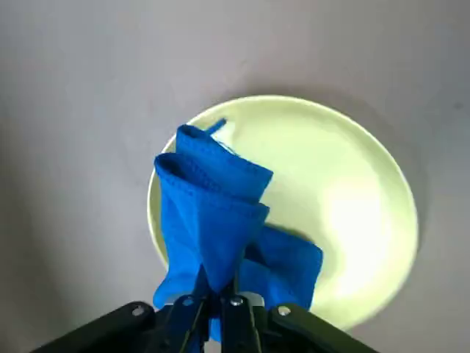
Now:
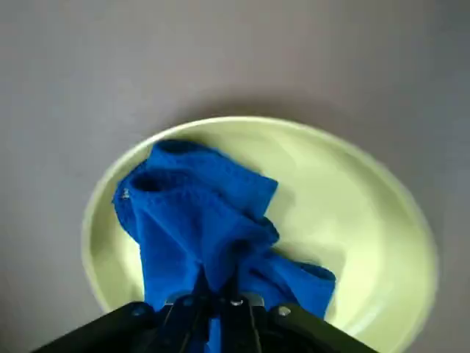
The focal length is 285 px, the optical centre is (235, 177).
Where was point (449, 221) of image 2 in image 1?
[428, 236]
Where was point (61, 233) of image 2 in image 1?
[127, 231]
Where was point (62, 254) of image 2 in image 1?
[126, 247]
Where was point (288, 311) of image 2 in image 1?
on the gripper
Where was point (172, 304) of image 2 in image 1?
on the gripper
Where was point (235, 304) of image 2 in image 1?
on the gripper
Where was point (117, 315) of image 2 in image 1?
on the gripper
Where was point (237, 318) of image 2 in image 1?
on the gripper
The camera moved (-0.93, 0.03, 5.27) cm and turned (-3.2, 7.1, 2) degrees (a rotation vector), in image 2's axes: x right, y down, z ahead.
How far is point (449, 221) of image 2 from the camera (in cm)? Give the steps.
Same point in image 1: (428, 236)
Lens distortion: small
Corrected for the turn = (428, 236) rotated by (3.2, -7.1, -2) degrees = (380, 210)
Shift in x = 380 - 449 = -69 px
Pixels from centre = 380 - 235 = 145 px
Depth = (focal length · move right - pixels from centre · move ahead) / shift = (285 · (-0.93) - 145 · 5.27) / (-69) = (-265.05 - 764.15) / (-69) = -1029.2 / (-69) = 14.9 cm
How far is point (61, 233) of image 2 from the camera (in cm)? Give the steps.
Same point in image 1: (127, 231)
Lens distortion: small
Corrected for the turn = (127, 231) rotated by (3.2, -7.1, -2) degrees = (88, 222)
Shift in x = 88 - 61 = 27 px
Pixels from centre = 88 - 235 = -147 px
Depth = (focal length · move right - pixels from centre · move ahead) / shift = (285 · (-0.93) - (-147) · 5.27) / 27 = (-265.05 - (-774.69)) / 27 = 509.64 / 27 = 18.9 cm
